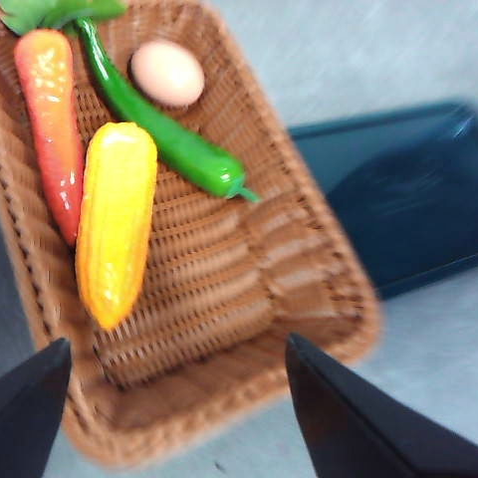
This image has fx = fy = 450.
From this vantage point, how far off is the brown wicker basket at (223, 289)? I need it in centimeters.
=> 32.3 centimetres.
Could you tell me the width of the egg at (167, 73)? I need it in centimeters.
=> 6.1 centimetres.
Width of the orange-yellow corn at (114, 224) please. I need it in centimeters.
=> 4.4 centimetres.
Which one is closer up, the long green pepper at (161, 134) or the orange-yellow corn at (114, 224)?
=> The orange-yellow corn.
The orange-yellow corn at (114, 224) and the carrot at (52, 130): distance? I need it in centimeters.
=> 7.6 centimetres.
